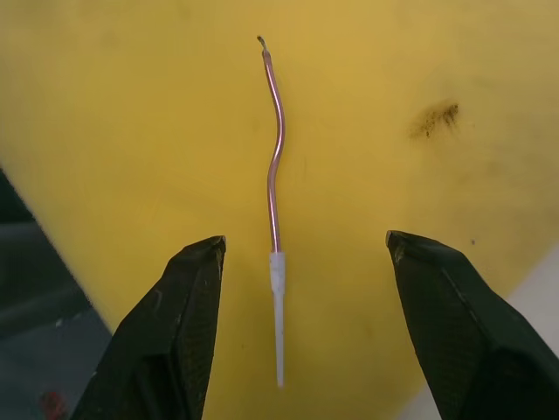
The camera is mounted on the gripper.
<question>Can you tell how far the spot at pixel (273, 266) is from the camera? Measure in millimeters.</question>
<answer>Somewhere near 112 millimeters.</answer>
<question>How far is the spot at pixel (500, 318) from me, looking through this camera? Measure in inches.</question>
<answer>The spot at pixel (500, 318) sits about 2.4 inches away.</answer>
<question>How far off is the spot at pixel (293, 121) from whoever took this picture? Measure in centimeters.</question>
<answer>13.9 centimeters, roughly.</answer>
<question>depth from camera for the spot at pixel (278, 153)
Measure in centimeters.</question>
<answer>Roughly 13.1 centimeters.</answer>
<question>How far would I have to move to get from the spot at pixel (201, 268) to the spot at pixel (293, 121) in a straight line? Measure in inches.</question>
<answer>About 3.2 inches.</answer>
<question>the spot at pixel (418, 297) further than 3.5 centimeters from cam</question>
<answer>Yes.</answer>
